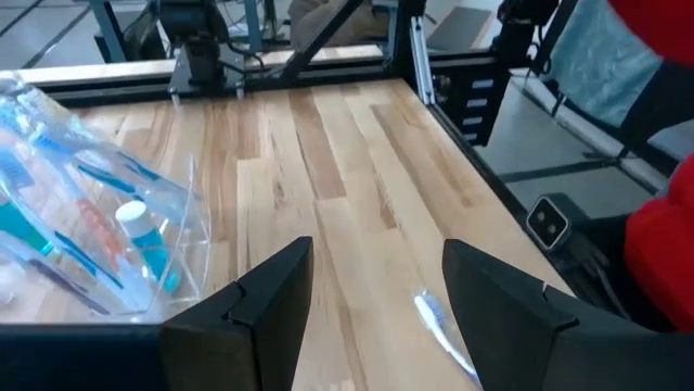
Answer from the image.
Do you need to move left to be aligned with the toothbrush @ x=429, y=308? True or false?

False

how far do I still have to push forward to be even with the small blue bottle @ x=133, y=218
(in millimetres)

About 158 millimetres

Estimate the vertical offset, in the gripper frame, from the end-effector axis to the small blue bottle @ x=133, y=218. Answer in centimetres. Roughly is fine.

Down by 5 centimetres

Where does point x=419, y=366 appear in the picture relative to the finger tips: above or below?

Below

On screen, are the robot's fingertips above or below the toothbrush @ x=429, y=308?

Above

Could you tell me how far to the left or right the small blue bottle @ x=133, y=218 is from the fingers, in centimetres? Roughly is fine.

Left by 18 centimetres

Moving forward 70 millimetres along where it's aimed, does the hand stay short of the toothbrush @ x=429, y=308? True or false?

True

